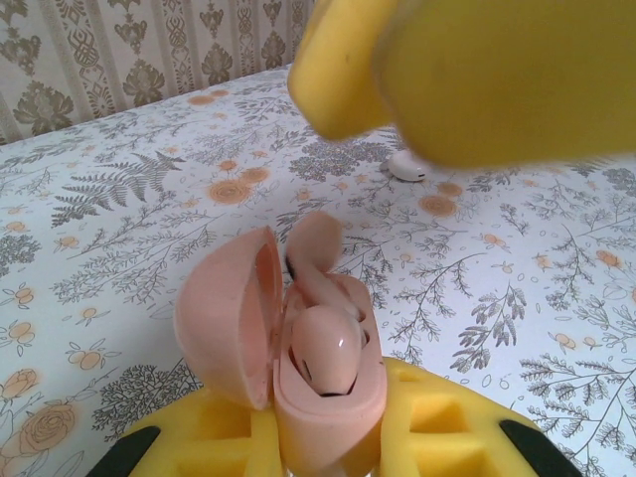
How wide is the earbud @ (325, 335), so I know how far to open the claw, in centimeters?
Approximately 1.2 cm
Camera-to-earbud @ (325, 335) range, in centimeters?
Approximately 6.6 cm
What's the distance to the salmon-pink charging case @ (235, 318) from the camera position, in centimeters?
Approximately 6.2 cm
